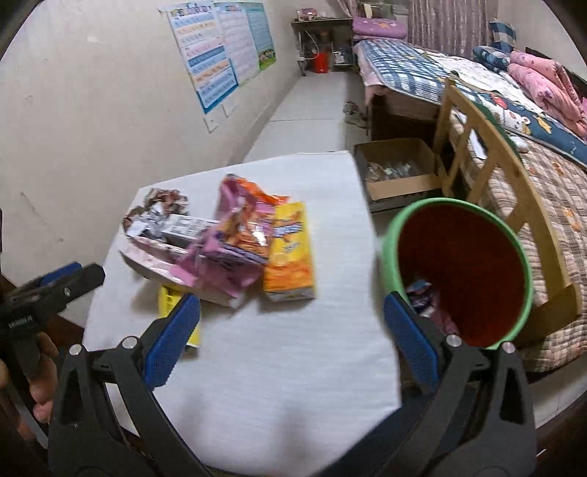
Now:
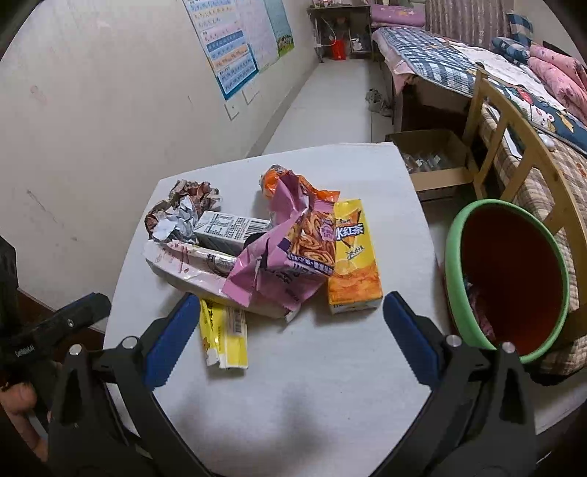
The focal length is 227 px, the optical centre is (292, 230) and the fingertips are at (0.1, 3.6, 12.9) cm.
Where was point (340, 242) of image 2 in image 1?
[280, 238]
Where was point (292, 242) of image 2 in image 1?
[226, 234]
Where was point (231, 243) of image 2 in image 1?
[189, 240]
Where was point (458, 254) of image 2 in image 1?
[395, 248]
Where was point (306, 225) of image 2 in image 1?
[244, 222]
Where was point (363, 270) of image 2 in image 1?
[296, 262]
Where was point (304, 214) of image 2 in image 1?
[239, 211]
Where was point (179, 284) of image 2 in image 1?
[145, 272]
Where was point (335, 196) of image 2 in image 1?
[284, 200]
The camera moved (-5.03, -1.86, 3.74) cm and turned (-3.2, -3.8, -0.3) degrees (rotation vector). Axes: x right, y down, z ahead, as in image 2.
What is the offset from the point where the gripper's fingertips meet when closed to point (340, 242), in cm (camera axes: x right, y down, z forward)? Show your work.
In image 1: (280, 238)
Lens distortion: small
Corrected for the turn = (280, 238) rotated by (3.2, 3.8, 0.3) degrees = (295, 225)
Parallax in x = 295 - 340 = -45 px
Pixels from centre = 295 - 292 = 3 px
Depth = (focal length * move right - pixels from centre * move ahead) / parallax = (227 * (-5.03) - 3 * 3.74) / (-45) = (-1141.81 - 11.22) / (-45) = -1153.03 / (-45) = 25.6 cm
Right of the camera: about 5.6 cm
Down from the camera: about 1.3 cm
From the fingertips = (right, down, depth) - fingertips = (5.6, 1.3, 25.6) - (0.1, 3.6, 12.9) = (5.5, -2.3, 12.7) cm
Would the fingertips close on that exact spot? no
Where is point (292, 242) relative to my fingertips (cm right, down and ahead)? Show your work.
In image 1: (226, 234)
Lens distortion: small
Corrected for the turn = (226, 234) rotated by (3.2, 3.8, 0.3) degrees = (242, 221)
Parallax in x = 242 - 292 = -50 px
Pixels from centre = 242 - 292 = -50 px
Depth = (focal length * move right - pixels from centre * move ahead) / parallax = (227 * (-5.03) - (-50) * 3.74) / (-50) = (-1141.81 - (-187)) / (-50) = -954.81 / (-50) = 19.1 cm
Right of the camera = (x - centre x) * depth / focal length = (292 - 292) * 19.1 / 227 = 0.0 cm
Down from the camera = (y - centre y) * depth / focal length = (242 - 230) * 19.1 / 227 = 1.0 cm
From the fingertips = (right, down, depth) - fingertips = (0.0, 1.0, 19.1) - (0.1, 3.6, 12.9) = (-0.1, -2.6, 6.2) cm
Would the fingertips close on that exact spot? no
